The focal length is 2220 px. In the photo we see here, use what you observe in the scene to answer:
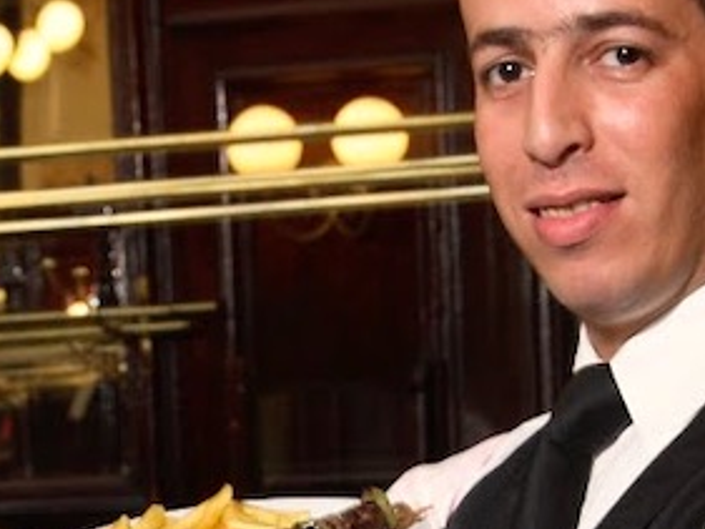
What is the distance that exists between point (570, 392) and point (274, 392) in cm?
376

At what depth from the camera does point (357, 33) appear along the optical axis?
5.30 metres

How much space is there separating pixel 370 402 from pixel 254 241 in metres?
0.48

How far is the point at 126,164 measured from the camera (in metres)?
5.17

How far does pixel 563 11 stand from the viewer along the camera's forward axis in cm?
144

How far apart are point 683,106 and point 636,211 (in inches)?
2.9

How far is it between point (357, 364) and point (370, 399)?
9cm

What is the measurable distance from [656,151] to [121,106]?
4.02m

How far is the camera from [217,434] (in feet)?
17.5

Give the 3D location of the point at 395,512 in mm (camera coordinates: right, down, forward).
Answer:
(32, 185, 1657)

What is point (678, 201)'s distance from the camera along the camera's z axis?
1476mm

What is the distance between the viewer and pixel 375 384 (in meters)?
5.26

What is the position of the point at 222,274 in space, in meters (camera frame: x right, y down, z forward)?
(-0.31, 0.02, 5.33)

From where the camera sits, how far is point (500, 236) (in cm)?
517

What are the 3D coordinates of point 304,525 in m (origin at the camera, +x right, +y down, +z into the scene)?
(-0.03, 0.18, 1.57)

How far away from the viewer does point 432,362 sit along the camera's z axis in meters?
5.22

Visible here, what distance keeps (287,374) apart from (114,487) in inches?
19.8

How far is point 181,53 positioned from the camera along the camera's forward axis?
17.7 feet
